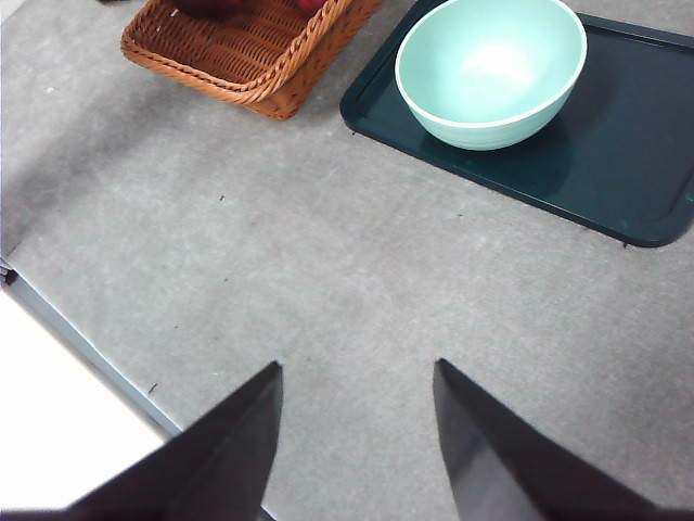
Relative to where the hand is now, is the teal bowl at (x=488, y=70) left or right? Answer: right
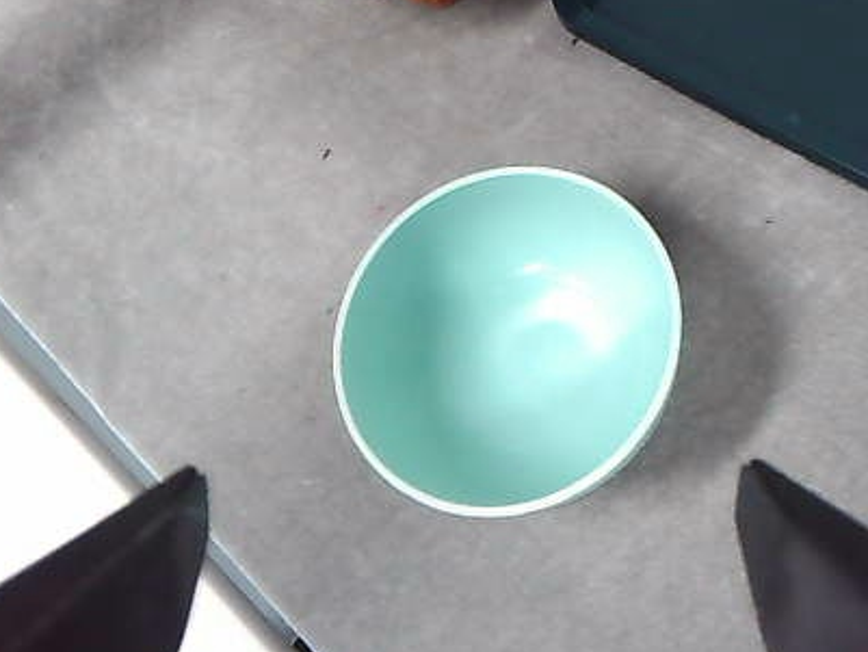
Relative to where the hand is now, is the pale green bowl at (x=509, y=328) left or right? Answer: right
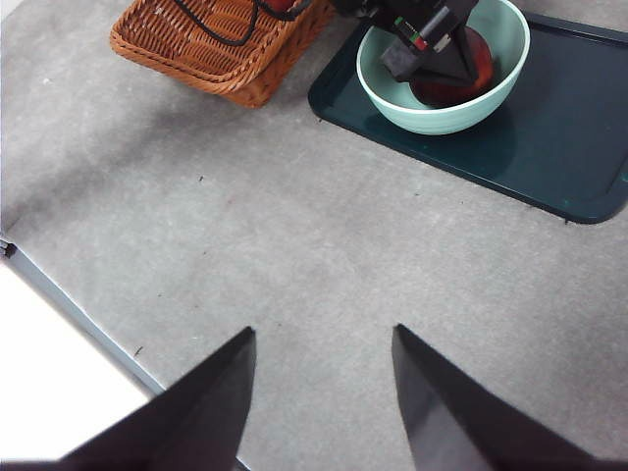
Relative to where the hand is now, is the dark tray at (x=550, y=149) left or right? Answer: right
